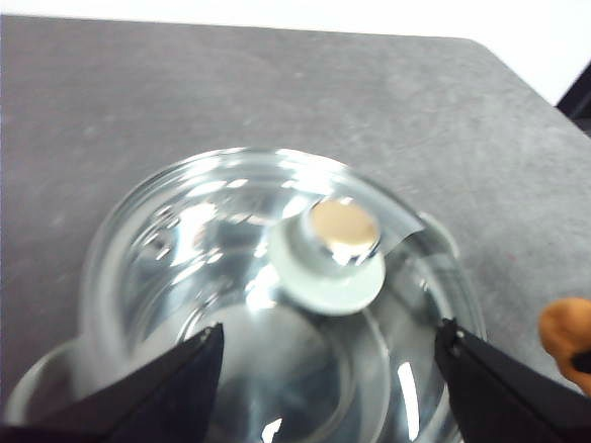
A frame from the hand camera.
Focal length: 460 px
Q: How much more must the gripper move forward for its fingers to be level with the held potato seen at (582, 339)?
1) 10.5cm
2) 18.8cm
A: 1)
Q: How much more must the gripper move forward for its fingers to be level with the green knob seen at (329, 254)?
1) 9.9cm
2) 19.3cm
A: 1)
Q: how far is the held potato seen at (582, 339) off the gripper centerline, left or right?
1) right: 13.8cm
2) left: 13.8cm
A: 1)
Q: What vertical jog, in the tool frame, puts the fingertips in line with the held potato seen at (582, 339)?
1) up: 6.7cm
2) down: 6.7cm
A: 2)
